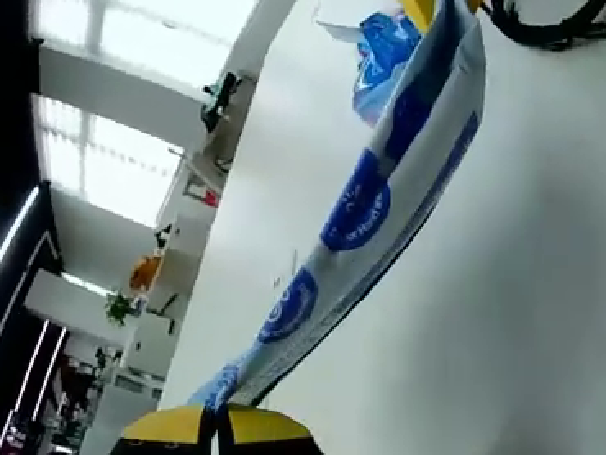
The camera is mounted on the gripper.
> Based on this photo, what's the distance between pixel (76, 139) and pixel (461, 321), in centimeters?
428.6 cm
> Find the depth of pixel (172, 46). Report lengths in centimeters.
237.9 cm
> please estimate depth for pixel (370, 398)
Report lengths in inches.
9.1 in
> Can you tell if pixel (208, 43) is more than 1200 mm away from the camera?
Yes
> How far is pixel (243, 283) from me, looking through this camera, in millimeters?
594 mm
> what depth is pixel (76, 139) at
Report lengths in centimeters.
333.9 cm
